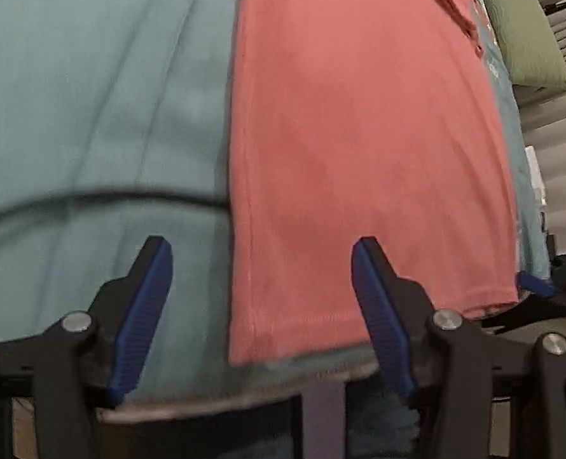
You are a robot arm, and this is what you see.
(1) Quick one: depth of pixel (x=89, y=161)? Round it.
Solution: 5 inches or so.
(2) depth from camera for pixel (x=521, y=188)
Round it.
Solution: About 17 inches.
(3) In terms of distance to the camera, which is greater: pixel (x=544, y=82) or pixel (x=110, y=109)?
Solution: pixel (x=544, y=82)
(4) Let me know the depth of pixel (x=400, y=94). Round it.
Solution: Close to 9 inches.
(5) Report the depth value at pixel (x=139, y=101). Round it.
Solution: I'd estimate 5 inches.
